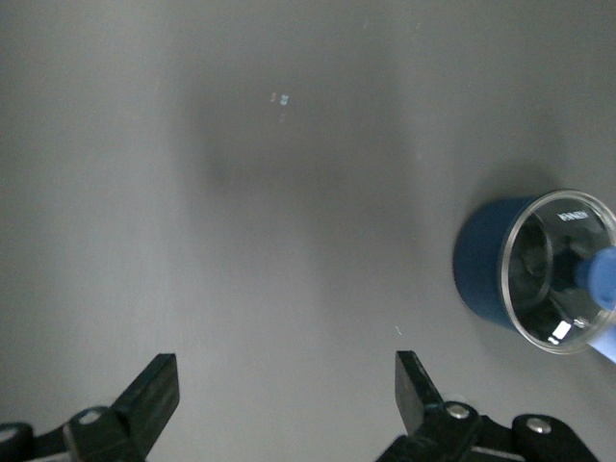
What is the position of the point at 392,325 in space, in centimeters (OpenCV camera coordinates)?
(9.4, 10.6, 43.3)

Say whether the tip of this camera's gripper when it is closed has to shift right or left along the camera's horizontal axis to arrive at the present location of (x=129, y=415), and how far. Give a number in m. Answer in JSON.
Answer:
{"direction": "left", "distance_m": 0.046}

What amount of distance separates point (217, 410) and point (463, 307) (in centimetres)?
30.9

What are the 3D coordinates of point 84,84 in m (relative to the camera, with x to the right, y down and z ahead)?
(-0.205, -0.136, 0.334)

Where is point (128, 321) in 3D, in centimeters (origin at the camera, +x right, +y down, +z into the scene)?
(-17.5, 8.3, 35.5)

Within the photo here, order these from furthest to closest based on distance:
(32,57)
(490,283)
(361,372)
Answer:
(361,372) > (490,283) > (32,57)

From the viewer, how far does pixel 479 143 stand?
1.485ft

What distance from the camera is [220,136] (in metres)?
0.369

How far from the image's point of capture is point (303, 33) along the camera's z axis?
1.267 feet

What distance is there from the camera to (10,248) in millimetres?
325

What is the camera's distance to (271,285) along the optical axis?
391 mm

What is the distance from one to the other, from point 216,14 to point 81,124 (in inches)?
6.50

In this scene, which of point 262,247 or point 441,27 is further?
point 441,27

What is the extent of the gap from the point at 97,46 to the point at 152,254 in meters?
0.195

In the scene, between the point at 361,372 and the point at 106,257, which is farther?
the point at 361,372

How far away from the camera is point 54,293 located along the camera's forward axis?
33.6 cm

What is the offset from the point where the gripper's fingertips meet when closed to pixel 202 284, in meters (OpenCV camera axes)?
(-0.098, -0.013, 0.208)

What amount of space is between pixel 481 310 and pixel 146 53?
44.5cm

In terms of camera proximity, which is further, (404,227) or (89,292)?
(404,227)

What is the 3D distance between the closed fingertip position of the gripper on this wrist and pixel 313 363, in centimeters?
25.7

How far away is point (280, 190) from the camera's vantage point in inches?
15.28

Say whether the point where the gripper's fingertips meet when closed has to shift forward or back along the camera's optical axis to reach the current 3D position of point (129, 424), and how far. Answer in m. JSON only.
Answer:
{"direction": "back", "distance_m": 0.050}

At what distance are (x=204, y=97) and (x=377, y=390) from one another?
1.215 feet

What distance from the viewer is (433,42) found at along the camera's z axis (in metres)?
0.428

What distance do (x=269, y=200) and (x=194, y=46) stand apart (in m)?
0.165

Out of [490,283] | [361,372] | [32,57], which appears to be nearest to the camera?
[32,57]

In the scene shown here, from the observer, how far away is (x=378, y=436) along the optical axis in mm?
436
